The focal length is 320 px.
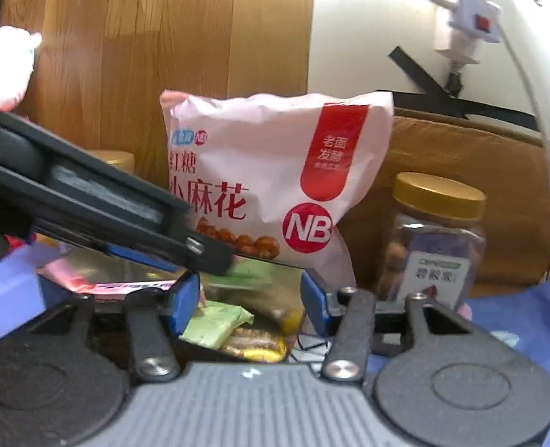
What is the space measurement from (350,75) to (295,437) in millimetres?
340

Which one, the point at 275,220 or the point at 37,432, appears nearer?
the point at 37,432

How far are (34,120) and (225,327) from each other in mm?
444

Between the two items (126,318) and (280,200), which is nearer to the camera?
(126,318)

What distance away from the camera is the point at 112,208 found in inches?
3.32

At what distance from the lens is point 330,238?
27.4 cm

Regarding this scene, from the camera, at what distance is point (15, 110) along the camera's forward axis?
36.1 centimetres

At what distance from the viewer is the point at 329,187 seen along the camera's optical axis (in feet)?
0.900

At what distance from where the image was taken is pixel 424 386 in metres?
0.051

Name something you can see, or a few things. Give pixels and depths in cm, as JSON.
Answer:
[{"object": "gold-lidded jars", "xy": [434, 243], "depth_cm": 24.1}]

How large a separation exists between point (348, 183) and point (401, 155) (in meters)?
0.083

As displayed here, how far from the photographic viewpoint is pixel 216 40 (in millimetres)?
308

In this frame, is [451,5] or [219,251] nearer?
[219,251]

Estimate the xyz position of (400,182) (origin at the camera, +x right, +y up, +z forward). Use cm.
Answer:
(11.2, 3.5, 26.3)

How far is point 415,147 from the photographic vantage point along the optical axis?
30.4cm

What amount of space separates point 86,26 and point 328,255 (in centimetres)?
42.9

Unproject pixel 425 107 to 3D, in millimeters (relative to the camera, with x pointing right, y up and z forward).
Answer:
(167, 124, 302)

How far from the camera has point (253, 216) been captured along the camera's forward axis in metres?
0.281
